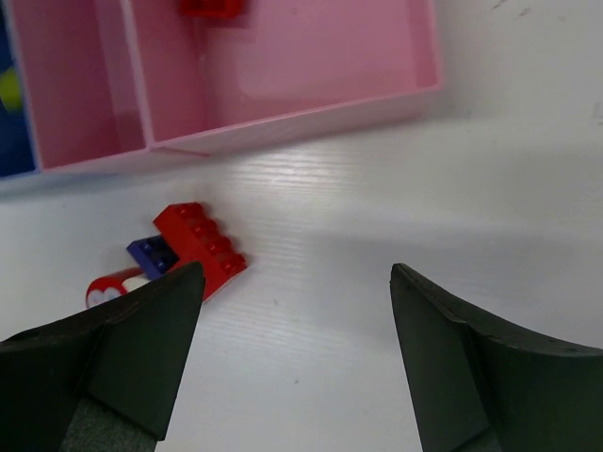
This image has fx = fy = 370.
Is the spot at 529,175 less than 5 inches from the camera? No.
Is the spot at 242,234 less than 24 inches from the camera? Yes.
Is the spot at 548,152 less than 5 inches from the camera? No.
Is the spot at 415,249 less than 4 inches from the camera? No.
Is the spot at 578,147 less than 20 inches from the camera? Yes.
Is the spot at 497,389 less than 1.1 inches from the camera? No.
